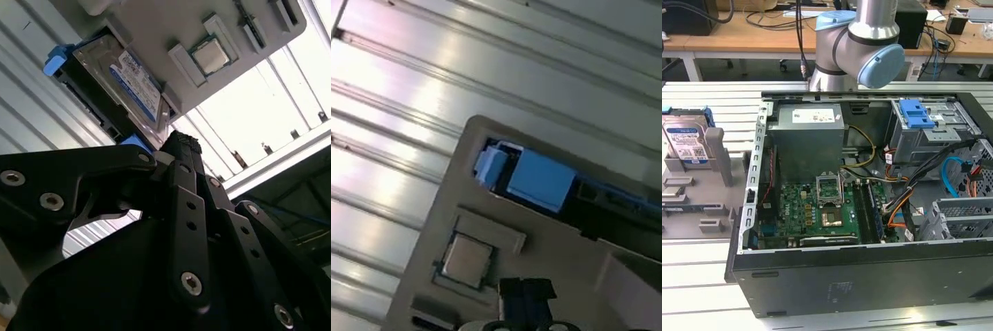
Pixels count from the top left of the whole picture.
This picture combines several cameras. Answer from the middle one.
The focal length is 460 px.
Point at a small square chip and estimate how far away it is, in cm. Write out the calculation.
Pixel: (463, 259)
Endpoints: (447, 253), (489, 269)
Span in the image = sqrt((489 - 447)^2 + (269 - 253)^2) = 45 px
Physical span: about 3.4 cm
Distance from the camera = focal length * physical span / span in the image = 460 * 3.4 / 45 = 34.8 cm
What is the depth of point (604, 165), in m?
0.37
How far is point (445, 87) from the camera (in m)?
0.37
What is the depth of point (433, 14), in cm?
37.4
